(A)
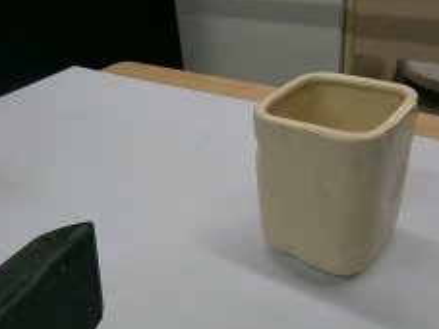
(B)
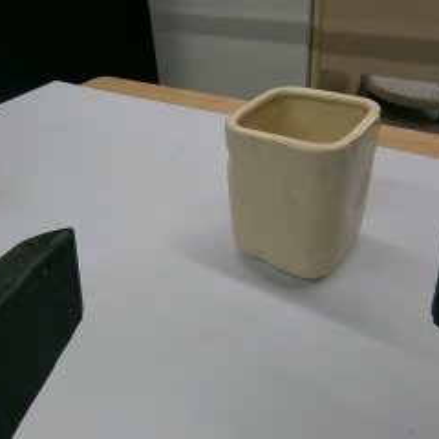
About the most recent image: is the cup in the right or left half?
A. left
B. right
B
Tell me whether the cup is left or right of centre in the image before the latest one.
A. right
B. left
A
